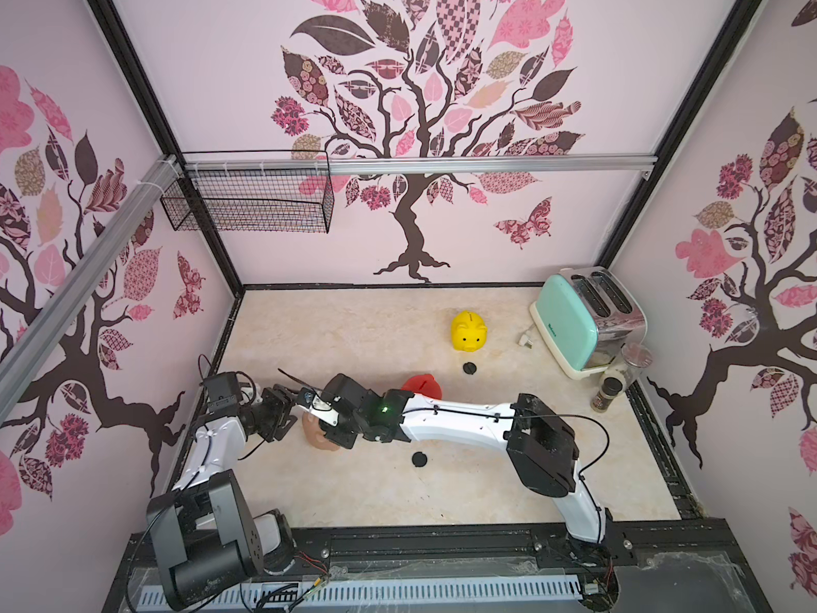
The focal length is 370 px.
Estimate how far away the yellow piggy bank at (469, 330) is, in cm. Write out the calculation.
Actual size ≈ 11.6 cm
Edges: (469, 309), (469, 352)
Apparent size = 352 − 309 = 43 px
Depth = focal length × actual size / apparent size = 370 × 11.6 / 43 = 99.8 cm
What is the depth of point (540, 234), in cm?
116.0
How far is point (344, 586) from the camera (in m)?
0.717
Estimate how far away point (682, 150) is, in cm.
90.0
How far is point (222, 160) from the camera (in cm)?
92.6
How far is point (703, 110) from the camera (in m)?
0.830
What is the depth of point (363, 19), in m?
0.730
